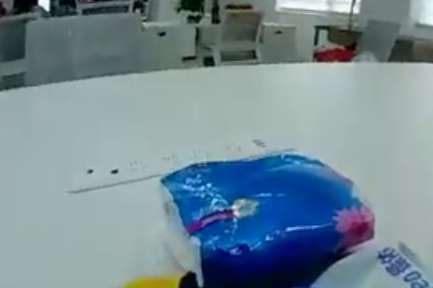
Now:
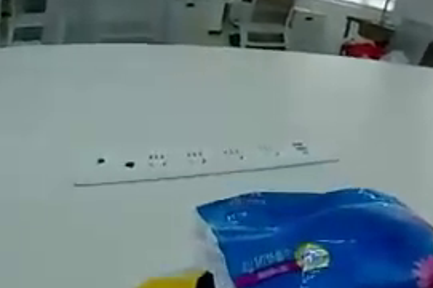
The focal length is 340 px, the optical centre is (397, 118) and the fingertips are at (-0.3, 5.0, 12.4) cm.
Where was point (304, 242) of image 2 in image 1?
[239, 197]
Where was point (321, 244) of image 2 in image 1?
[253, 197]
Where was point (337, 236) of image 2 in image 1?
[267, 191]
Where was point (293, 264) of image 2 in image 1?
[230, 213]
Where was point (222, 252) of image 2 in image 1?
[177, 205]
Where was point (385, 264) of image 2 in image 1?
[308, 213]
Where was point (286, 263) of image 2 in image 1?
[225, 212]
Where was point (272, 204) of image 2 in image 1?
[215, 170]
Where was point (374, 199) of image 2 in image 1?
[299, 161]
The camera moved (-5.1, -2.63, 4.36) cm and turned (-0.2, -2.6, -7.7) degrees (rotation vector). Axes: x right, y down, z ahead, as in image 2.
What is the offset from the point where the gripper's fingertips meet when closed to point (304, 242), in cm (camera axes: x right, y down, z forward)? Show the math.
Match in image 1: (239, 197)
Lens distortion: noticeable, but triangulation still works here
Corrected for the turn = (239, 197) rotated by (0.2, 2.6, 7.7) degrees = (249, 174)
Shift in y = 174 - 242 = -68 px
Pixels from centre = 174 - 118 = 56 px
Depth = (focal length × move down - pixels from centre × move ahead) / shift = (340 × (-2.63) - 56 × 4.36) / (-68) = (-894.2 - 244.16) / (-68) = -1138.36 / (-68) = 16.7 cm
Right of the camera ≈ -4.9 cm
Down from the camera ≈ 6.6 cm
From the fingertips = (right, down, depth) - fingertips = (-4.9, 6.6, 16.7) - (-0.3, 5.0, 12.4) = (-4.6, 1.6, 4.3) cm
Would the fingertips close on that exact spot? no
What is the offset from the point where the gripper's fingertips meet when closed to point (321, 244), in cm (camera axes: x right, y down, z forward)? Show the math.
Match in image 1: (253, 197)
Lens distortion: noticeable, but triangulation still works here
Corrected for the turn = (253, 197) rotated by (0.2, 2.6, 7.7) degrees = (262, 176)
Shift in y = 176 - 244 = -68 px
Pixels from centre = 176 - 118 = 58 px
Depth = (focal length × move down - pixels from centre × move ahead) / shift = (340 × (-2.63) - 58 × 4.36) / (-68) = (-894.2 - 252.88) / (-68) = -1147.08 / (-68) = 16.9 cm
Right of the camera ≈ -4.0 cm
Down from the camera ≈ 6.7 cm
From the fingertips = (right, down, depth) - fingertips = (-4.0, 6.7, 16.9) - (-0.3, 5.0, 12.4) = (-3.7, 1.7, 4.5) cm
Would the fingertips close on that exact spot? no
